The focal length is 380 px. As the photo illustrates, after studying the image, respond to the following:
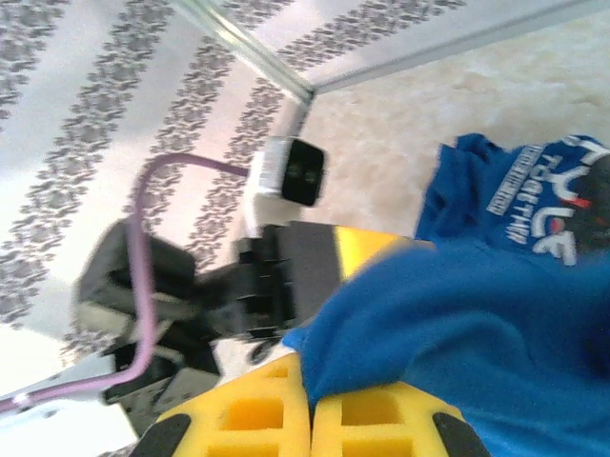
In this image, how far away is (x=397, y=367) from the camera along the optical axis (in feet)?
0.254

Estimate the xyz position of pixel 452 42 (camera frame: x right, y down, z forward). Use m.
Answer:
(0.222, -0.288, 0.561)

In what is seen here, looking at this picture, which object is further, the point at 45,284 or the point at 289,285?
the point at 45,284

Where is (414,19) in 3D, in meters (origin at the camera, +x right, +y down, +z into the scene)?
(0.165, -0.322, 0.561)

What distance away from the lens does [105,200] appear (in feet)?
2.125

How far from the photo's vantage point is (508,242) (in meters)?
0.333

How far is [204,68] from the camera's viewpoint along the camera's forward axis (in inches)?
28.49

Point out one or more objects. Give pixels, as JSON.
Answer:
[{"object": "blue cloth", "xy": [477, 314]}]

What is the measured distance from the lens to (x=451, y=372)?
0.316 ft

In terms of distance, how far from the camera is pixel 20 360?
597 millimetres

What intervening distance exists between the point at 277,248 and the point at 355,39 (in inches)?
22.07

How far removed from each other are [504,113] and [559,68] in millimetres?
68

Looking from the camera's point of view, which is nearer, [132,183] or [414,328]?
[414,328]

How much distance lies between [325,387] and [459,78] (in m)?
0.544

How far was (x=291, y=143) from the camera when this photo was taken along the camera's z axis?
0.808ft

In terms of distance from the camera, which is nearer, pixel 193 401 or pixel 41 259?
pixel 193 401

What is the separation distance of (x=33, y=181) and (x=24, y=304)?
0.196m

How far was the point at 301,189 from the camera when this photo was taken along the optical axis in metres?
0.256
